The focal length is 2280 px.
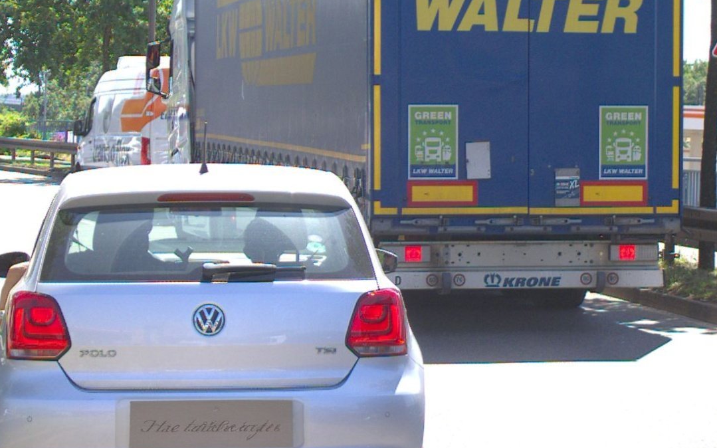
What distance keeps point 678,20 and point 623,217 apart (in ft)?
5.25

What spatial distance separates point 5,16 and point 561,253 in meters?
52.7

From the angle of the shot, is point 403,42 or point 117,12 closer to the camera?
point 403,42

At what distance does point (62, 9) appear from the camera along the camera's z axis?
58.4 metres

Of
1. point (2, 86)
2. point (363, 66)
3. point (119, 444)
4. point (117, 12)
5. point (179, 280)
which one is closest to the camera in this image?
point (119, 444)

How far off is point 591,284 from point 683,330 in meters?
1.00

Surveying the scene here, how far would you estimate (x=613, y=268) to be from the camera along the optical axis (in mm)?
18369

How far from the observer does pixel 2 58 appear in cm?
7030

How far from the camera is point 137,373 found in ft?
26.6

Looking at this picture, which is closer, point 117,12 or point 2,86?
point 117,12

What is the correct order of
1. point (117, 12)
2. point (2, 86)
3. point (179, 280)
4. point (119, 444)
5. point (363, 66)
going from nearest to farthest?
point (119, 444)
point (179, 280)
point (363, 66)
point (117, 12)
point (2, 86)

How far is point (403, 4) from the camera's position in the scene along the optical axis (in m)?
17.6

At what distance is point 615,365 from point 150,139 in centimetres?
2497

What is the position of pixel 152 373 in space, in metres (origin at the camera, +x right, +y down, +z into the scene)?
(-0.73, 0.53, 8.09)

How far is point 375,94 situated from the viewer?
18.2 meters

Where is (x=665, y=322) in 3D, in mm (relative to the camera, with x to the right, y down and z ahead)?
(2611, 828, 19500)

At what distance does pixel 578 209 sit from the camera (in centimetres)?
1805

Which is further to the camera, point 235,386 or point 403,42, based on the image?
point 403,42

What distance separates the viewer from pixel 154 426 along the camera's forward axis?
7996 mm

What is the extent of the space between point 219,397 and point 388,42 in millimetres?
9558

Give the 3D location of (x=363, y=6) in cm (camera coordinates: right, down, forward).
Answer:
(4, -180, 1901)

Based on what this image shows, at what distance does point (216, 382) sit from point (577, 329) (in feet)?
35.8

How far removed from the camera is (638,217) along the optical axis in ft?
59.5
